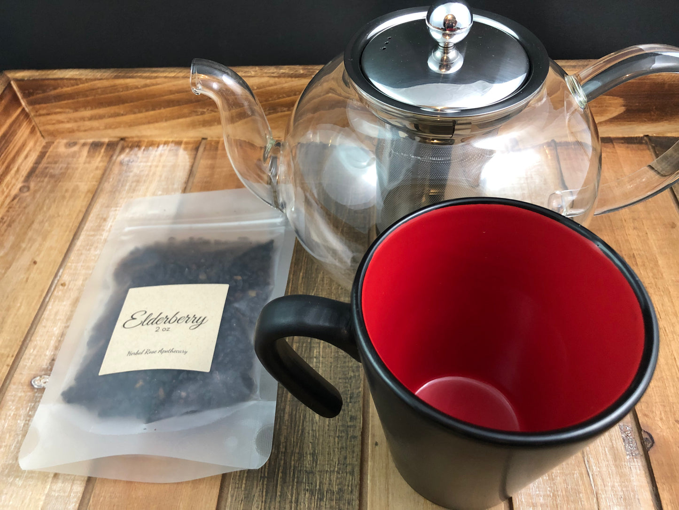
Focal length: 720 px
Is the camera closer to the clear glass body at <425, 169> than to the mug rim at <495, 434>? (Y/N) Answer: N
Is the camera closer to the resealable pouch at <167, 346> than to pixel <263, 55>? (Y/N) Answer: Y
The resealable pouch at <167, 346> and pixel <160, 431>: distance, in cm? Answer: 4.5
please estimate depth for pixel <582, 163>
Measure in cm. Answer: 33.4
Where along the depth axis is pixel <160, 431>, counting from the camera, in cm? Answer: 32.7
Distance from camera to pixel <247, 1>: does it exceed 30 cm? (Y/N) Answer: Y
